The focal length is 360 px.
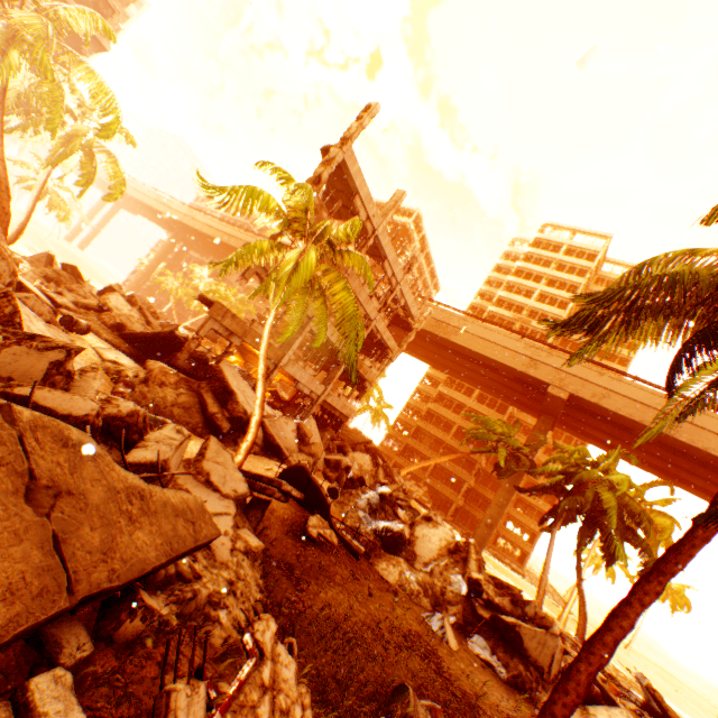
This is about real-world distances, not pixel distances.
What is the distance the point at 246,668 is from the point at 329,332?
703 inches

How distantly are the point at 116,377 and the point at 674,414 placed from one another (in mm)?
16128

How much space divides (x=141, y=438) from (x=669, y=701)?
43054 millimetres

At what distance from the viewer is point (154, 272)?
6825 cm

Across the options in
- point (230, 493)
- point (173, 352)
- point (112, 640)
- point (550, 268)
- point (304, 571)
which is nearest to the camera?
point (112, 640)

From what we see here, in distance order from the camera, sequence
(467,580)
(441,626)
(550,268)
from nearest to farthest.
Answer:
(441,626) → (467,580) → (550,268)

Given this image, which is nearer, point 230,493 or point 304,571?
point 230,493

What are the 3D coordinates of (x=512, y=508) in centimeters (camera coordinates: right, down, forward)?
(2229, 2180, 5225)

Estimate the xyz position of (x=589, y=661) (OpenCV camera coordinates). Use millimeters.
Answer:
(4325, 5672, 6734)

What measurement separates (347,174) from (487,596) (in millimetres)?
18114

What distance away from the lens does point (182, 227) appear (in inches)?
2689

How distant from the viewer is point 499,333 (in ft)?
114

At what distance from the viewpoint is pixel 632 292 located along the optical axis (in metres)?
6.82

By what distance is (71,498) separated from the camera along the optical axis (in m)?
3.23

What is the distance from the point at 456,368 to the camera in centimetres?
4341

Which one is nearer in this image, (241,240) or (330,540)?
(330,540)

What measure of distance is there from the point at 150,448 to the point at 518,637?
36.6 ft

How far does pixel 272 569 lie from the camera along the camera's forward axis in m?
7.96

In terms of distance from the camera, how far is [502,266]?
63781 mm

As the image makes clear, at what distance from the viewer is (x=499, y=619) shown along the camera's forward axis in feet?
34.6

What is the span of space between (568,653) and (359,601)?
11.8 metres

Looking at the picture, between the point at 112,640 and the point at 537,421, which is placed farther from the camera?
the point at 537,421

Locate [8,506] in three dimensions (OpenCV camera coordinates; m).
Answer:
(-2.60, 1.09, 2.66)
